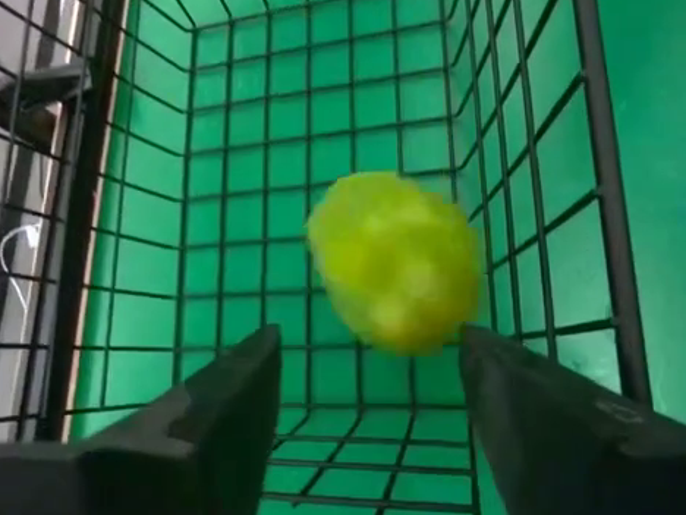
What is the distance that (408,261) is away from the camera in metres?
0.122

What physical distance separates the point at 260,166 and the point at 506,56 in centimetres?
14.3

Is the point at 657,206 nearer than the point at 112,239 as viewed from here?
Yes

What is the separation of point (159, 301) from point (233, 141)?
10.2 cm

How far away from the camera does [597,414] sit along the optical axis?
0.065 metres

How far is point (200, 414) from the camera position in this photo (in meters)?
0.064

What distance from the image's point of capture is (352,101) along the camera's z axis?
0.261 m

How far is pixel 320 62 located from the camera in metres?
0.274

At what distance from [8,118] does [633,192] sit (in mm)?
365

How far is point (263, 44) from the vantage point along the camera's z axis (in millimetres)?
288

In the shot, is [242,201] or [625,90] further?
[242,201]

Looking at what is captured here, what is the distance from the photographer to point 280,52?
28.1 cm

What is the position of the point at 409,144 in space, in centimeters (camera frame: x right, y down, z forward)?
(3.4, -5.9, 24.9)

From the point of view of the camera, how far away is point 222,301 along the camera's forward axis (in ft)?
0.842

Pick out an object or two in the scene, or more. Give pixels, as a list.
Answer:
- yellow-green fruit [395,279]

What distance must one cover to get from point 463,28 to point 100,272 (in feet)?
0.817

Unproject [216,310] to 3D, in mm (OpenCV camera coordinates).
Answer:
(-69, 29, 257)

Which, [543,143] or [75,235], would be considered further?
[75,235]
